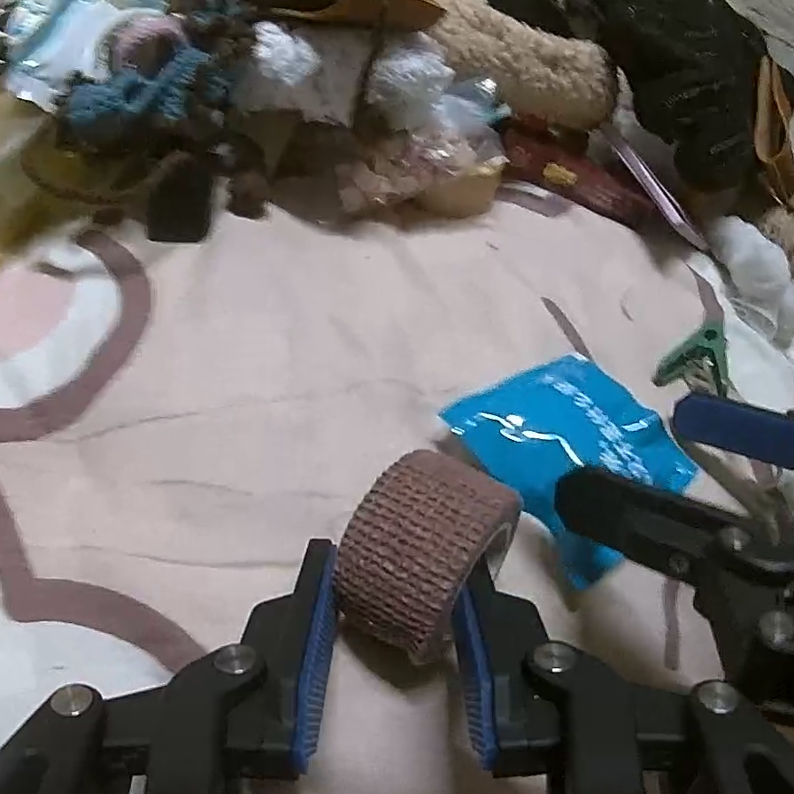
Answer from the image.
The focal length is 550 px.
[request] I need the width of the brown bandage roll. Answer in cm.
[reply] 2.6
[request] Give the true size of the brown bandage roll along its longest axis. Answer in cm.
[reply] 4.1
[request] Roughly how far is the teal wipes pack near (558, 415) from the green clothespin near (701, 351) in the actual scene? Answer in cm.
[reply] 10.2
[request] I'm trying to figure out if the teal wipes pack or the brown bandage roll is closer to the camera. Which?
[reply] brown bandage roll
